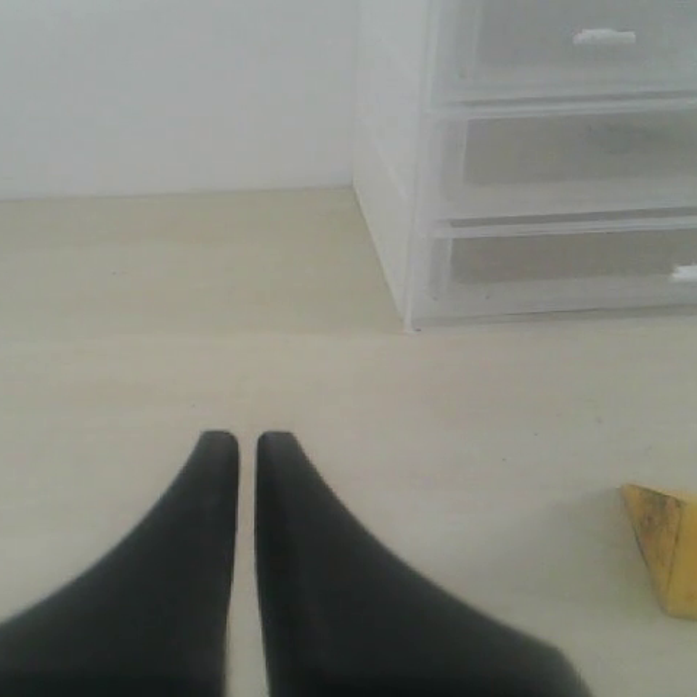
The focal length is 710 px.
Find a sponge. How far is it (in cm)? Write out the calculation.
Location: (678, 549)
Edge pixels: (671, 494), (671, 614)
Size in the image = 614 - 494 = 120 px
Physical size: about 5.0 cm
Depth = focal length * physical size / size in the image = 710 * 5.0 / 120 = 29.6 cm
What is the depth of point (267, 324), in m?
0.503
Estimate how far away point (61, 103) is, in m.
0.645
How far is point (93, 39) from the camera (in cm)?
61.5
